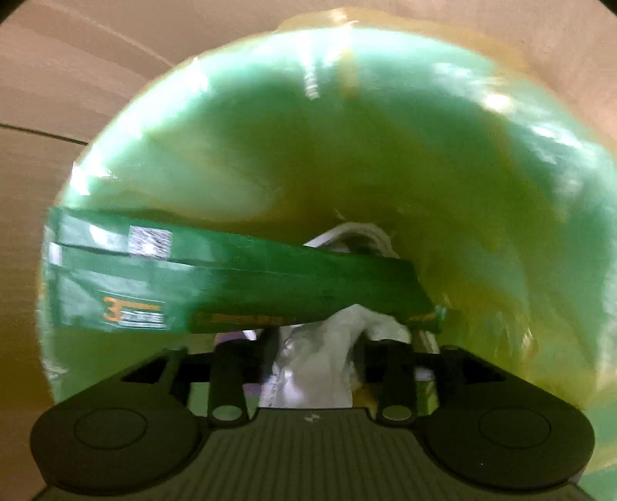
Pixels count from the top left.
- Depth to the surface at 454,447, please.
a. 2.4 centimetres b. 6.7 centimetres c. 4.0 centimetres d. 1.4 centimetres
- c
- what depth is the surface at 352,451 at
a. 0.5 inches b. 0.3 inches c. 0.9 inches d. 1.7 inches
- d
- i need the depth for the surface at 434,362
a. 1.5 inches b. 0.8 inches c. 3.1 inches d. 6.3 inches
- c
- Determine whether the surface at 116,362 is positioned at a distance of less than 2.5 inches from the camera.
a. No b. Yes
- a
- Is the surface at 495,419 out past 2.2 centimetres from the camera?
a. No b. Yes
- b
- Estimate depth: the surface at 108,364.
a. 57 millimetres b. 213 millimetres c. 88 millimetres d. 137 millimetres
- d
